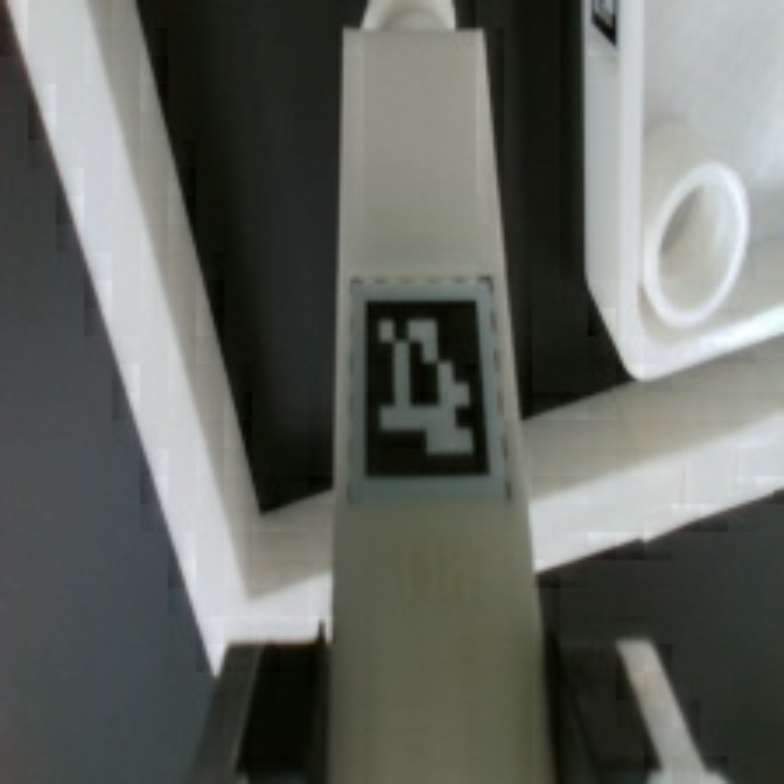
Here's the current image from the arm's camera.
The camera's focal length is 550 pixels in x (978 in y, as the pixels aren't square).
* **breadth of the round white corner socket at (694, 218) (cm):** 3.4
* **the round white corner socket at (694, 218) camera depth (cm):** 19.9
